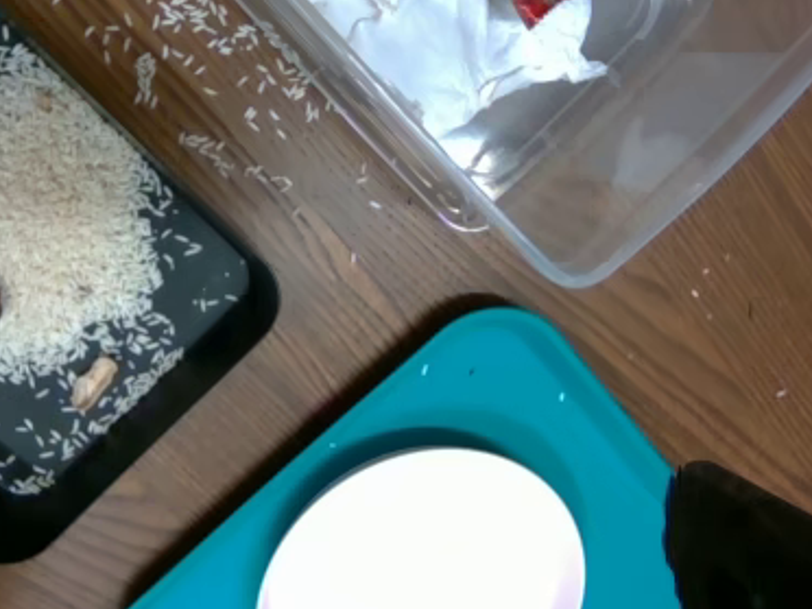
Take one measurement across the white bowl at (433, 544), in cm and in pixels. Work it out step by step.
Physical size ≈ 16.7 cm
Edge pixels: (284, 538), (579, 538)
Apparent size = 579 - 284 = 295 px
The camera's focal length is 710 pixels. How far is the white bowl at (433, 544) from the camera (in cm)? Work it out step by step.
Distance from the camera = focal length × physical size / apparent size = 710 × 16.7 / 295 = 40.2 cm
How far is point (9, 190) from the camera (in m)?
0.31
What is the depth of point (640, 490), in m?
0.42
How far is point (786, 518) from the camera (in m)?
0.07
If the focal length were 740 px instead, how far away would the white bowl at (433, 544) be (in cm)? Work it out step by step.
Distance from the camera = focal length × physical size / apparent size = 740 × 16.7 / 295 = 41.9 cm
